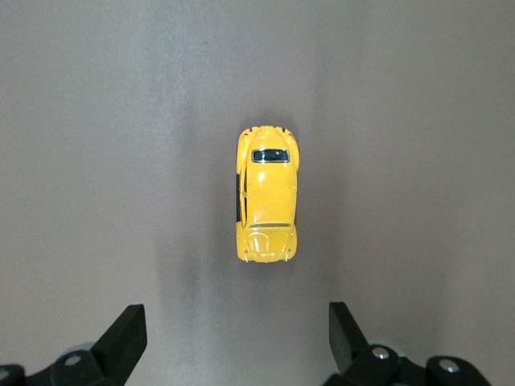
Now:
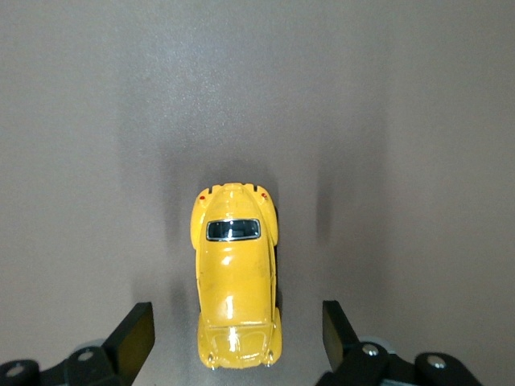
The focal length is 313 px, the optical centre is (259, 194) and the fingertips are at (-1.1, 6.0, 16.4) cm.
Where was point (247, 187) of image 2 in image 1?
[277, 129]
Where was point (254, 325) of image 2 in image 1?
[280, 225]
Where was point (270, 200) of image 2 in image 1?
[294, 140]
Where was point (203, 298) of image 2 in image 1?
[246, 204]
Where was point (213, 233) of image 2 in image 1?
[256, 157]
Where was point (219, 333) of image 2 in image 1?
[254, 232]
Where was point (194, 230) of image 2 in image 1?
[239, 157]
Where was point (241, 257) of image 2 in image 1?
[275, 174]
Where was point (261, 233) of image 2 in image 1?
[289, 159]
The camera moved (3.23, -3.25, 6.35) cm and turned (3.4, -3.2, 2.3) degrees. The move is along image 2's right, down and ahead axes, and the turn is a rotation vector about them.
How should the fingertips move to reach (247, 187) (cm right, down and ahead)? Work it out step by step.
Same point in image 1: (277, 129)
Lens distortion: small
Corrected for the turn = (277, 129) rotated by (-3.4, 3.2, -2.3) degrees = (292, 147)
Disparity in x = 292 − 247 = 45 px
Pixels from centre = 292 − 259 = 33 px
Depth = (focal length × move right − pixels from centre × move ahead) / disparity = (313 × 3.23 − 33 × 6.35) / 45 = (1010.99 − 209.55) / 45 = 801.44 / 45 = 17.8 cm
Right of the camera = (x − centre x) × depth / focal length = (247 − 259) × 17.8 / 313 = -0.7 cm
Down from the camera = (y − centre y) × depth / focal length = (187 − 194) × 17.8 / 313 = -0.4 cm
Offset = (right, down, depth) − fingertips = (-0.7, -0.4, 17.8) − (-1.1, 6.0, 16.4) = (0.4, -6.4, 1.4) cm
If I closed now, would that point be between the fingertips? no
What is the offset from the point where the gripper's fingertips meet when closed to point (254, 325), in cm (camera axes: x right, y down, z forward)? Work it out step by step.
Same point in image 1: (280, 225)
Lens distortion: small
Corrected for the turn = (280, 225) rotated by (-3.4, 3.2, -2.3) degrees = (299, 243)
Disparity in y = 243 − 325 = -82 px
Pixels from centre = 243 − 194 = 49 px
Depth = (focal length × move down − pixels from centre × move ahead) / disparity = (313 × (-3.25) − 49 × 6.35) / (-82) = (-1017.25 − 311.15) / (-82) = -1328.4 / (-82) = 16.2 cm
Right of the camera = (x − centre x) × depth / focal length = (254 − 259) × 16.2 / 313 = -0.3 cm
Down from the camera = (y − centre y) × depth / focal length = (325 − 194) × 16.2 / 313 = 6.8 cm
Offset = (right, down, depth) − fingertips = (-0.3, 6.8, 16.2) − (-1.1, 6.0, 16.4) = (0.8, 0.8, -0.2) cm
If I closed now, would that point be between the fingertips? yes
